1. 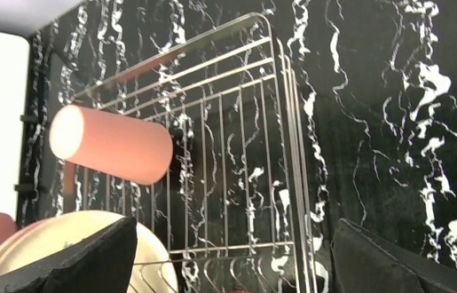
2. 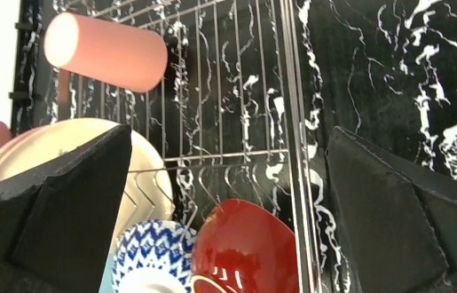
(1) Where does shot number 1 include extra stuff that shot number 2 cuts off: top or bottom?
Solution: top
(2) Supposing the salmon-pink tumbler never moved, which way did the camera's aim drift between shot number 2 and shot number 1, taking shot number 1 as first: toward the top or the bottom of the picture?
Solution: the bottom
